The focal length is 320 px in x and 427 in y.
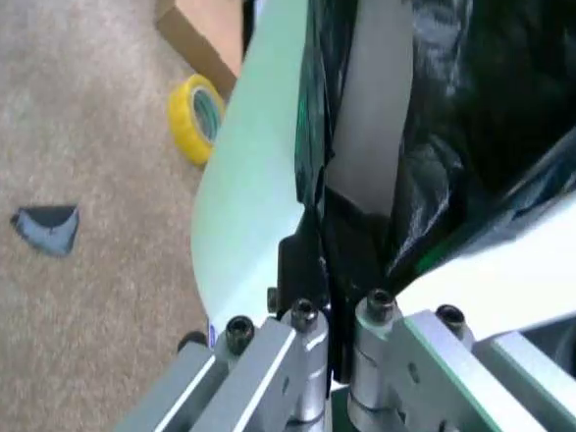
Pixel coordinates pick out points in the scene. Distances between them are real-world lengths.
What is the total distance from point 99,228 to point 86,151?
0.262 feet

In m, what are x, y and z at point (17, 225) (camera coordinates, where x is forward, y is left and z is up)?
(0.340, 0.295, -0.007)

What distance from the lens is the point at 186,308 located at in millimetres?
507

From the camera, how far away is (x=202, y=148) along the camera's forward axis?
577 mm

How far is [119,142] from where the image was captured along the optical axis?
465 millimetres

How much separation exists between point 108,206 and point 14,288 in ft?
0.430

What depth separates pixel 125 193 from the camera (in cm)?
45.7

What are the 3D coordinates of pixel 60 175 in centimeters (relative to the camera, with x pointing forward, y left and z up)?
(38.8, 28.2, 3.8)

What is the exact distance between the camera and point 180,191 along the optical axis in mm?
545

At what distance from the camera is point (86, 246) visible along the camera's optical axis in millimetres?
397

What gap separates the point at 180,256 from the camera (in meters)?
0.516

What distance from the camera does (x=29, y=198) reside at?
0.355 metres

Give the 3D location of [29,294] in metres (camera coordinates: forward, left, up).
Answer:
(0.336, 0.279, -0.063)

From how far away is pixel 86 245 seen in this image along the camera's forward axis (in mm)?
397
